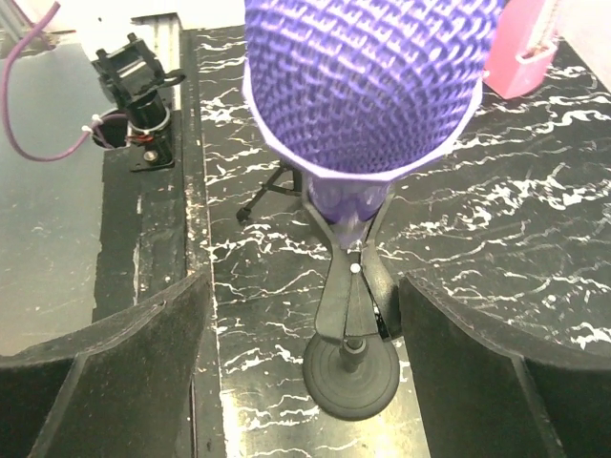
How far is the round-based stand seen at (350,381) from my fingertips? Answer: 0.314 m
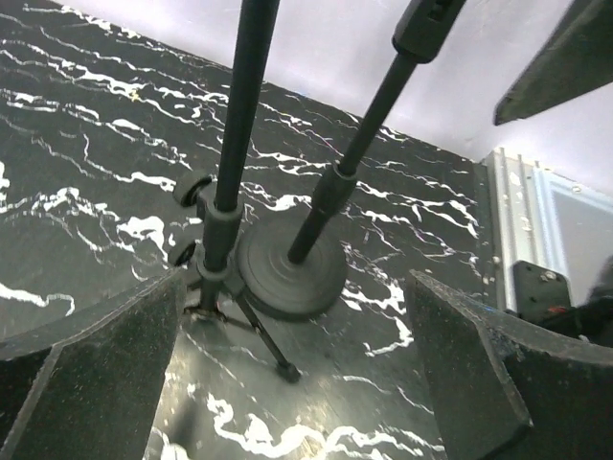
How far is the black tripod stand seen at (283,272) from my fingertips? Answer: 0.191 m
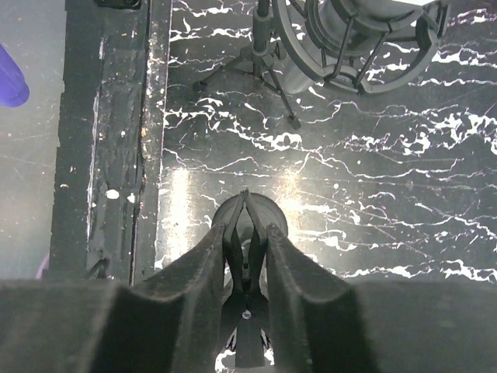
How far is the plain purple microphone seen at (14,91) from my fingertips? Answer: 0.191 m
